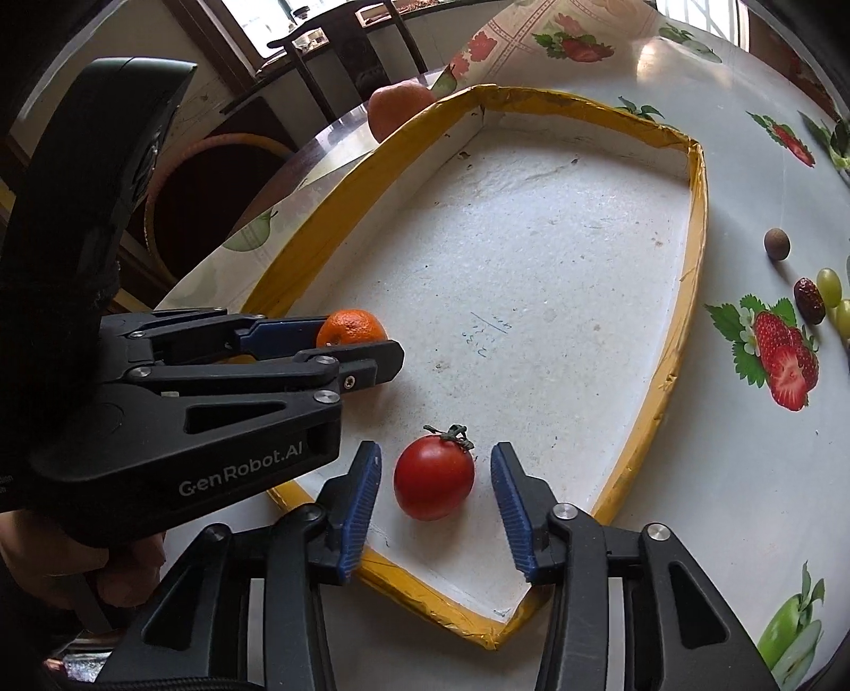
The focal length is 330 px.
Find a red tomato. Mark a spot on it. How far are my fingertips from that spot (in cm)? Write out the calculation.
Where the fingertips would meet: pixel (436, 456), depth ≈ 12.9 cm
Red tomato: pixel (435, 471), depth ≈ 10.9 cm
Ahead = object depth - fingertip depth = 10.9 - 12.9 = -2.0 cm
Right of the fingertips ≈ -0.1 cm
Down from the fingertips ≈ 0.0 cm
Straight-line distance = √(ahead² + right² + down²) = √((-2.0)² + (-0.1)² + 0.0²) = 2.0 cm
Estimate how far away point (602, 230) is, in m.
0.159
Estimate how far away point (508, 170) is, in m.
0.198
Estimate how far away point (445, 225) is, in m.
0.192
